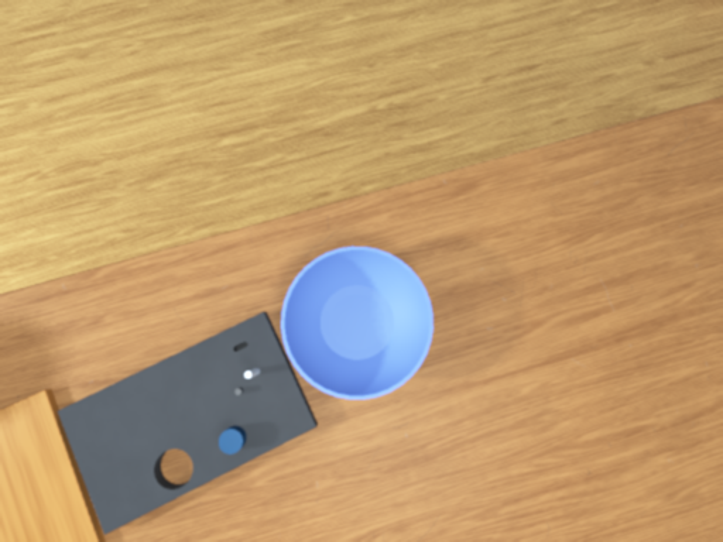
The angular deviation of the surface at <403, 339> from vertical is 46 degrees.
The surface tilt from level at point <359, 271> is 46 degrees.
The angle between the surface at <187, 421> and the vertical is 90 degrees.
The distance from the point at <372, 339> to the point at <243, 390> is 5 inches.
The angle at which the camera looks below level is 82 degrees.
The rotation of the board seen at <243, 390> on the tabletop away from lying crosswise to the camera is 26 degrees.
